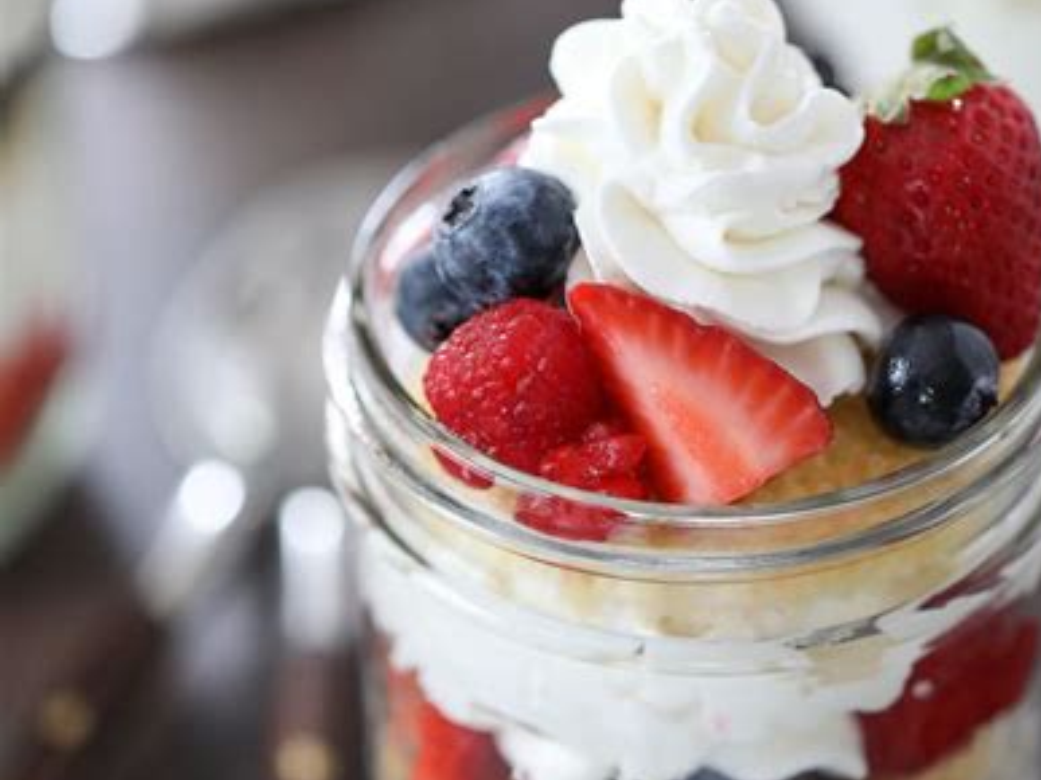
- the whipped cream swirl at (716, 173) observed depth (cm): 44.0
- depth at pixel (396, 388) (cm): 45.4
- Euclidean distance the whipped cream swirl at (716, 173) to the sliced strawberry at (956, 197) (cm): 2.5
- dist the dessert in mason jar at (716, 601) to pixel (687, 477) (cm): 1.3
